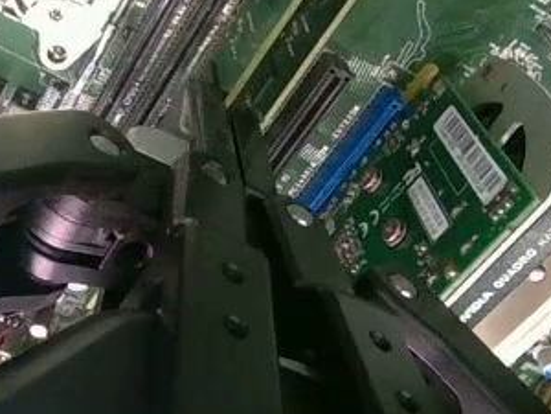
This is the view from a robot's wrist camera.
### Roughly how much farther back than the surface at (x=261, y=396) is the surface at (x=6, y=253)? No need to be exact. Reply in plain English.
0.03 metres, approximately.

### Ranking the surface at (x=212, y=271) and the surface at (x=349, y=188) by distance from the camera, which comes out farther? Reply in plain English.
The surface at (x=349, y=188), by depth.

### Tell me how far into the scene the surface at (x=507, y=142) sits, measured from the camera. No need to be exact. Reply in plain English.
Looks like 0.17 metres.

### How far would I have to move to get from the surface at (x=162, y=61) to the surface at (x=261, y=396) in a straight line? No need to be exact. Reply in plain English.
Around 0.13 metres, point to point.

